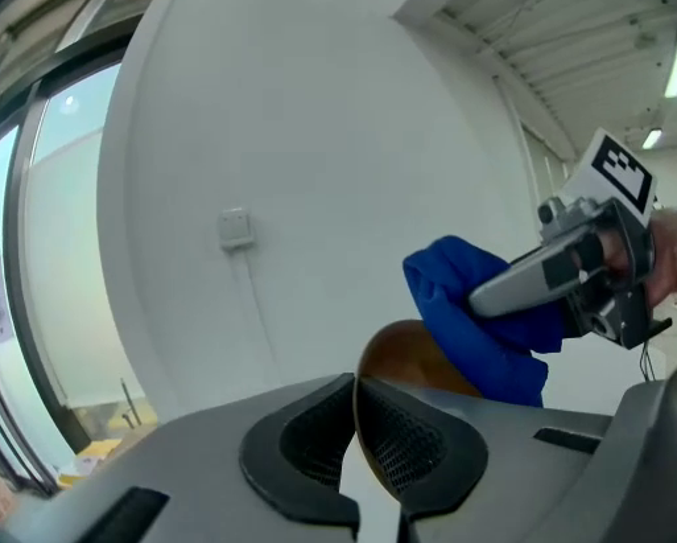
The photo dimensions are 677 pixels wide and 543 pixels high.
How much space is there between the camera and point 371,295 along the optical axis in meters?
0.597

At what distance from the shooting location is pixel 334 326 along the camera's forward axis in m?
0.557

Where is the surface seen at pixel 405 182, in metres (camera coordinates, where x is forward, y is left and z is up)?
(0.641, -0.231, 0.311)

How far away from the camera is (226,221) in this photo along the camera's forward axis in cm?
43.4

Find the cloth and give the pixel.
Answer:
(473, 316)

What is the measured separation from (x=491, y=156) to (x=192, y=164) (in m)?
1.376

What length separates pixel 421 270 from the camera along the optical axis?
0.444 ft

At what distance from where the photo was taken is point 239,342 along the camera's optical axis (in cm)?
46.8

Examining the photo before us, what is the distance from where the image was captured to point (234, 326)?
464mm

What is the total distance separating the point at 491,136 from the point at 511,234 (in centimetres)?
61.6

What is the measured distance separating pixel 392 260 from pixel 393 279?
6.0 centimetres

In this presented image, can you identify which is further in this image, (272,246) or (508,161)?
(508,161)

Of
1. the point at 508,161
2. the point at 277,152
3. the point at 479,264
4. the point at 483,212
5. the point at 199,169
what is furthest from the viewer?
the point at 508,161

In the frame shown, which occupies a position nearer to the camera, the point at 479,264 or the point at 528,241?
the point at 479,264

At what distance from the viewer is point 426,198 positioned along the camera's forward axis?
2.214 ft

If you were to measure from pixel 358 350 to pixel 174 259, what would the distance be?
558mm

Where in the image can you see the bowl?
[408,344]

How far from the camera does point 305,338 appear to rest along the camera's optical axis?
1.734 feet

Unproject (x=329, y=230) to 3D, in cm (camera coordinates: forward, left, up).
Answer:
(55.0, 2.6, 11.4)
